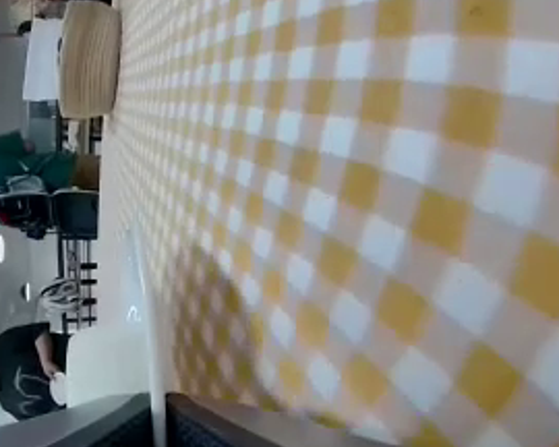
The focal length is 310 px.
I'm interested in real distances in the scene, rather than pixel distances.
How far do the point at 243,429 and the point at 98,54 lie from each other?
508 mm

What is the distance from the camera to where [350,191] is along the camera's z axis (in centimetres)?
8.1

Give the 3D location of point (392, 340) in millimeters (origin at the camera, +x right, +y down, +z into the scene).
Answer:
(26, 25, 70)

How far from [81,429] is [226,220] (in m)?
0.098

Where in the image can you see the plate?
[141,321]

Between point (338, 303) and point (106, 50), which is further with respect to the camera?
point (106, 50)

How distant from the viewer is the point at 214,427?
3.08 inches

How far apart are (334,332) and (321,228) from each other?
28 mm

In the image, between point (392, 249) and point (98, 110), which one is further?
point (98, 110)

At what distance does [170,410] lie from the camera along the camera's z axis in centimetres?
8.7

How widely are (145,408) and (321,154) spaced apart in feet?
0.304

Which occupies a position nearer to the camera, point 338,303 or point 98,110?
point 338,303

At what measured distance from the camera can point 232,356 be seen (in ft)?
0.417

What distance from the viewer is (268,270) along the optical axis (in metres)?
0.111

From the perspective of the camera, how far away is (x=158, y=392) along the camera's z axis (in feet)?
0.283

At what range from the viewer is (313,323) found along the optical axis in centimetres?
9.1

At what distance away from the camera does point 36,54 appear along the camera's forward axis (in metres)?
0.384

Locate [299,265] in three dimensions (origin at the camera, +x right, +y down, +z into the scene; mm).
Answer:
(6, 13, 97)

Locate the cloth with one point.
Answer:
(497, 9)
